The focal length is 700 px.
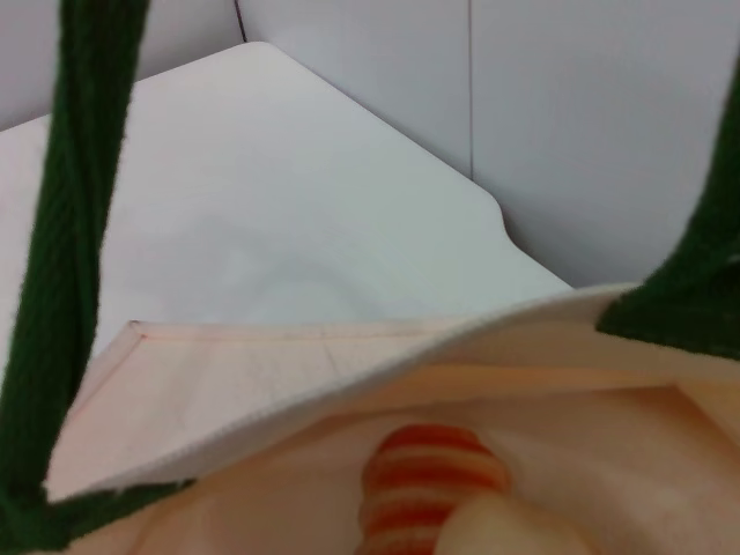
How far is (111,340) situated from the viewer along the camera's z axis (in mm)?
426

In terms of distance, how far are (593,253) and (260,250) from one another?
0.218 metres

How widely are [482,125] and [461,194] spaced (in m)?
0.052

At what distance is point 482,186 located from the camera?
1.662 feet

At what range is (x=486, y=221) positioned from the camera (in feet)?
1.551

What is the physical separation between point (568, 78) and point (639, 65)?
0.165 ft

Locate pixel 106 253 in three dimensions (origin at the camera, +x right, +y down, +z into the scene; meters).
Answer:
(-0.191, -0.018, 0.497)

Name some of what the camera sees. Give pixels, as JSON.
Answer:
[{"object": "bread", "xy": [430, 481]}, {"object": "pastry", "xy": [509, 533]}]

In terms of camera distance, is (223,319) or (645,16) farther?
(223,319)

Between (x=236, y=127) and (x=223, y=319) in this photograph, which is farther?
(x=236, y=127)

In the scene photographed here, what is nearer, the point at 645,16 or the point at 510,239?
the point at 645,16

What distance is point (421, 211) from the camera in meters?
0.492

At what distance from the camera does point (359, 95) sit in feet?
2.052

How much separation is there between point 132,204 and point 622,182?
1.184ft

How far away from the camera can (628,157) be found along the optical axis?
0.372m

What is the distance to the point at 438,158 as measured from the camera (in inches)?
21.52

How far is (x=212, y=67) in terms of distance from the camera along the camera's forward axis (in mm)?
725

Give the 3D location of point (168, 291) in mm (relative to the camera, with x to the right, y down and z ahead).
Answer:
(-137, 8, 458)
